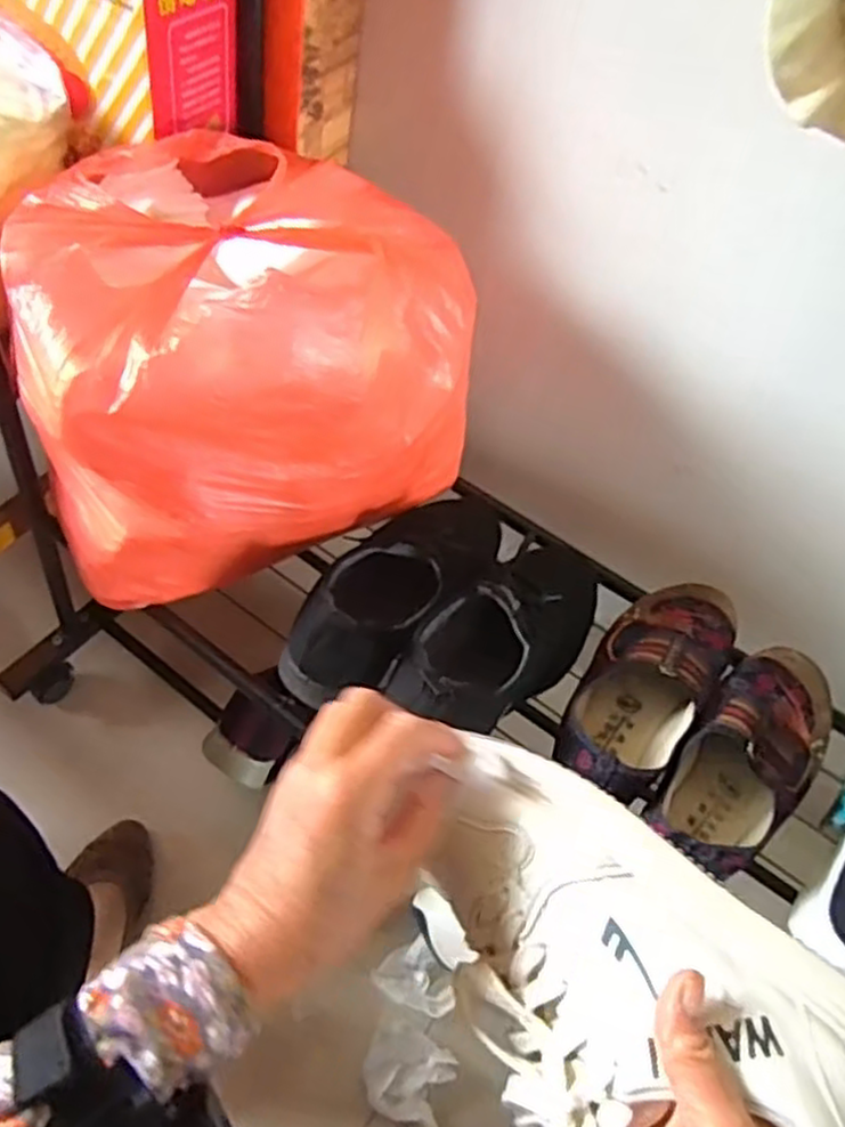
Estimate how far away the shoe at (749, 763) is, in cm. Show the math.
Opposite edges: (813, 661), (691, 861)
Physical size across the line of sight ~ 17.3 cm
Size in pixels = sqrt((813 - 691)**2 + (861 - 661)**2) = 234 px
Focal length ~ 810 px
Distance from the camera = focal length * physical size / size in pixels = 810 * 17.3 / 234 = 59.9 cm
